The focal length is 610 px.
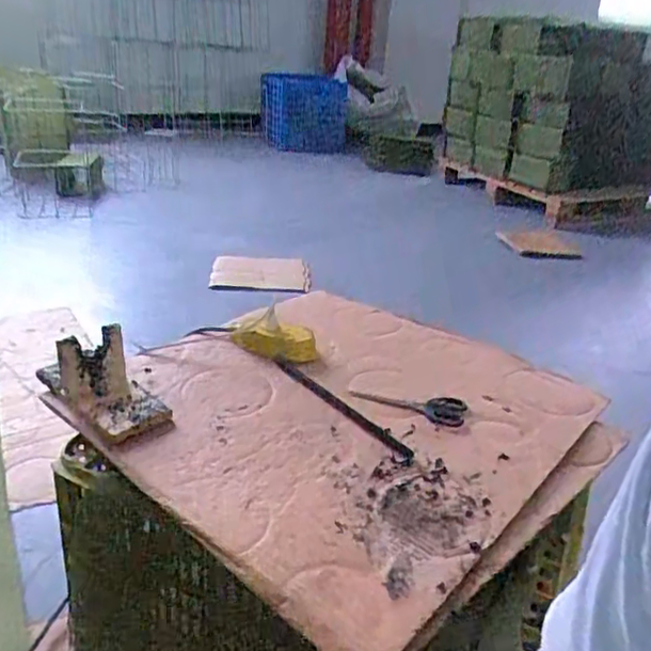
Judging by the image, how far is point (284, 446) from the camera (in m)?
0.721

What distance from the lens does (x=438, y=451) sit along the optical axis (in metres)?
0.722

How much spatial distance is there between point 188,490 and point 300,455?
0.134 metres

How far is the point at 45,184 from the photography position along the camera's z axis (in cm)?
242.6

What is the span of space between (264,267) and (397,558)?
1599 mm

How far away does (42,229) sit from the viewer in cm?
253.0

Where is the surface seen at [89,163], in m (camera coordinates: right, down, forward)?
(-0.945, -0.646, 2.440)

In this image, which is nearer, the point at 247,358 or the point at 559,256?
the point at 247,358

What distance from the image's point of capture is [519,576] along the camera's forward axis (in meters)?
0.598

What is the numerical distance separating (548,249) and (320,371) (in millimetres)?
1971

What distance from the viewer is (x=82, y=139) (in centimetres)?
257.5

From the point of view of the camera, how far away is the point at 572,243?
2713mm

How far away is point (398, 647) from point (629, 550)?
26.2 cm

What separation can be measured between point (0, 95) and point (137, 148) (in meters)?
0.527

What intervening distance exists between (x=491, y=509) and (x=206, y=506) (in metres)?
0.297

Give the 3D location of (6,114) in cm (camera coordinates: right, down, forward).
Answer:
(-130.7, -86.5, 250.4)

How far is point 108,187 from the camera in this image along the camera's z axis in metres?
2.523

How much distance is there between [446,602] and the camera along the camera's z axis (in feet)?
1.761

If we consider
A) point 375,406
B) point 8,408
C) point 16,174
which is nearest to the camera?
point 375,406

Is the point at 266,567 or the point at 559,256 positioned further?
the point at 559,256

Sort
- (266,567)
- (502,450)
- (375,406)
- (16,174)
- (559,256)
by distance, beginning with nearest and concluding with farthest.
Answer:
1. (266,567)
2. (502,450)
3. (375,406)
4. (16,174)
5. (559,256)

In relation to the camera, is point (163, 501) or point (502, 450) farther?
point (502, 450)

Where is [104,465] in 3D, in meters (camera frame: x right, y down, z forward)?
(-0.257, 0.163, 0.708)
